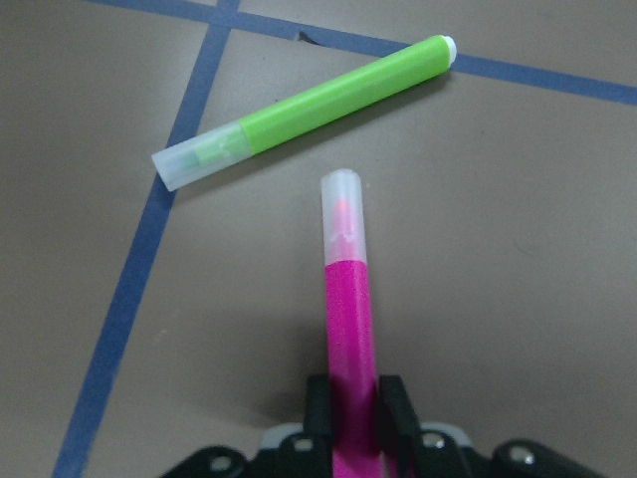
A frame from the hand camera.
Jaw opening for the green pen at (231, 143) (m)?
0.015 m
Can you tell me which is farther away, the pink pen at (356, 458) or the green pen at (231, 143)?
the green pen
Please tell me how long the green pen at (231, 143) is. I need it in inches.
5.1 in
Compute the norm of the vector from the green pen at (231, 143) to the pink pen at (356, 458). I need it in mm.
117 mm
